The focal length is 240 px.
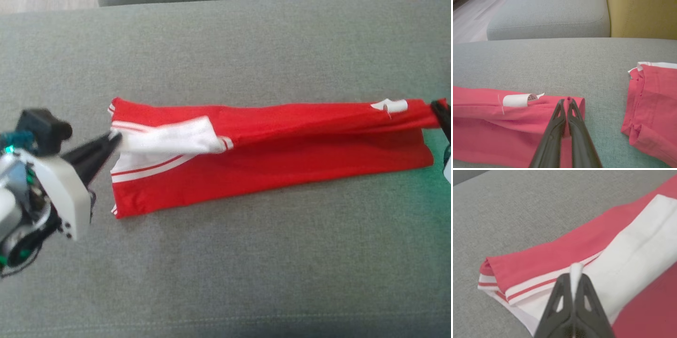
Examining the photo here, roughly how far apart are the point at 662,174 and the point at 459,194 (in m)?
0.281

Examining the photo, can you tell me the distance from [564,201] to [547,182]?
0.049 meters

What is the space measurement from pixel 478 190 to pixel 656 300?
10.90 inches

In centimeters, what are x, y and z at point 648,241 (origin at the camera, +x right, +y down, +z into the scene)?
(5.2, -0.7, 14.8)

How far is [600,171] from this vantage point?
331mm

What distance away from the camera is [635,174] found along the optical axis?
0.319 m

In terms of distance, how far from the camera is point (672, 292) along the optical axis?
0.216 m

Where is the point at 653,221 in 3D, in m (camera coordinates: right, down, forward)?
(0.059, -0.022, 0.158)

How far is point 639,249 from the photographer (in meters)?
0.143

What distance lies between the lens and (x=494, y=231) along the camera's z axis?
11.07 inches

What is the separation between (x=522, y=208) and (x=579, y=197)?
72 mm

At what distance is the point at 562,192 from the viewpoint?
311 millimetres

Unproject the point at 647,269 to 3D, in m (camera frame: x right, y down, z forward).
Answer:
(0.047, 0.009, 0.135)

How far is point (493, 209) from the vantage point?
30.5 centimetres

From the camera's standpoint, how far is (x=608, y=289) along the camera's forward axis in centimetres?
12.6

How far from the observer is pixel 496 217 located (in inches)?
11.60
